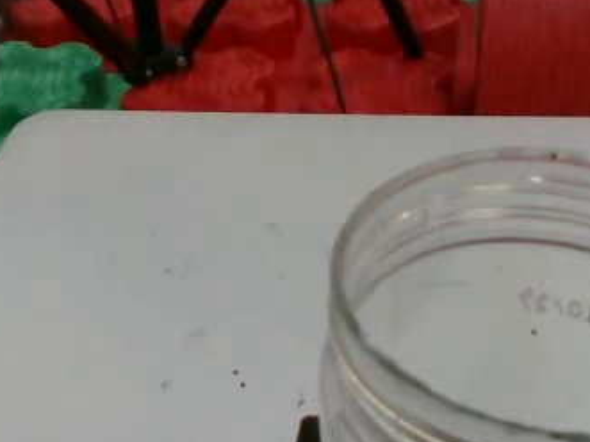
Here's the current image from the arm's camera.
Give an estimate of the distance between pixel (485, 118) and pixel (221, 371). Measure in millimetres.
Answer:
Roughly 295 mm.
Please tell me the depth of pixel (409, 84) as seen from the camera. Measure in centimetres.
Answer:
Roughly 90.2 cm.
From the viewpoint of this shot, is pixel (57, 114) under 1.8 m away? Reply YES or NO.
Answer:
YES.
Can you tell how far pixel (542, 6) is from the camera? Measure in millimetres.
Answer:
Roughly 754 mm.
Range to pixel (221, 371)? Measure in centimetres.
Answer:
Roughly 54.9 cm.
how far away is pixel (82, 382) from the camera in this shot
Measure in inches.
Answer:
Roughly 21.5 in.
